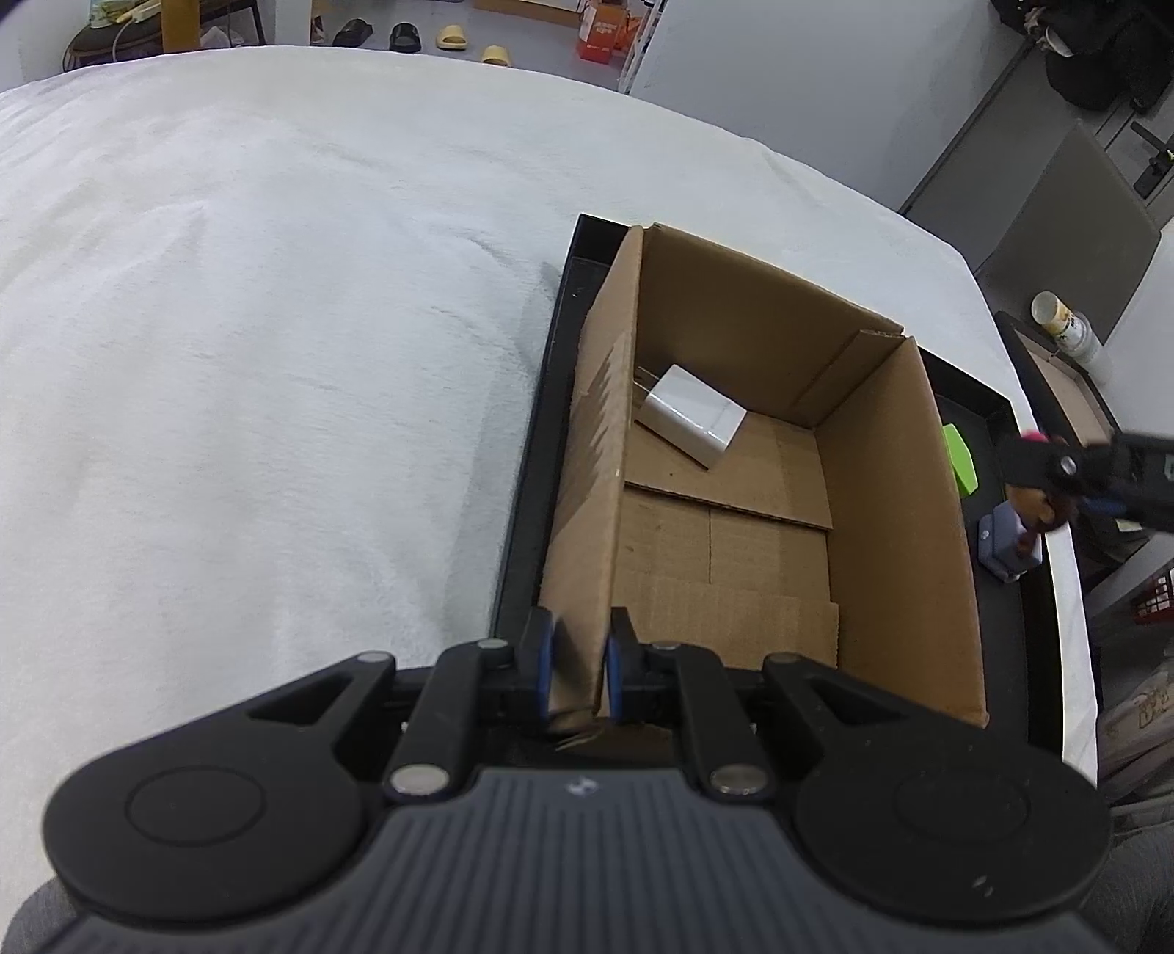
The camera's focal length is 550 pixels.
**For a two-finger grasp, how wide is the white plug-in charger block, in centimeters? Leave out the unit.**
4.6

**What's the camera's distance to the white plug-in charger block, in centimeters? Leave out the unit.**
26.3

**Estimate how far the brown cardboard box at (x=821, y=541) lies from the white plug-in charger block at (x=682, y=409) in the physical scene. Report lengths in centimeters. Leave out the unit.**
10.7

